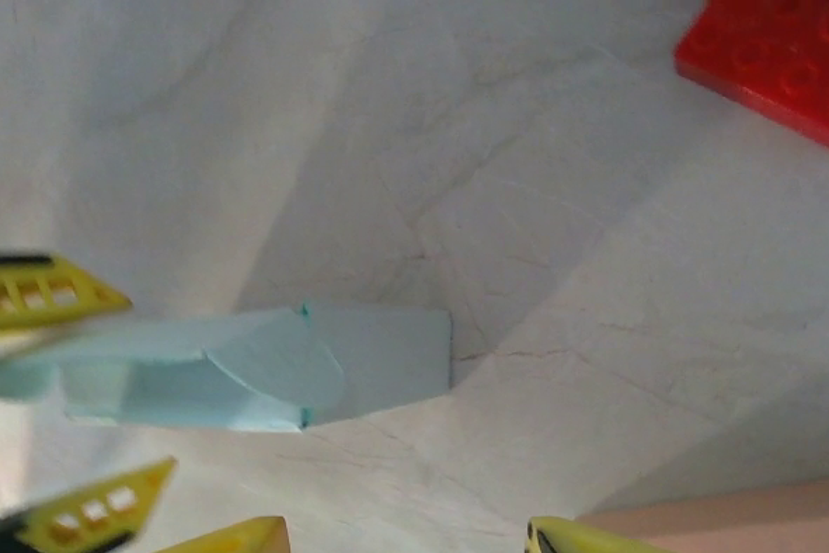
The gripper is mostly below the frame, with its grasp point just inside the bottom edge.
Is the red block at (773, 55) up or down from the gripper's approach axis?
up
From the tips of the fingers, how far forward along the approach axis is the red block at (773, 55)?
12.9 centimeters
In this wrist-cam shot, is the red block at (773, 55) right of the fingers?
yes
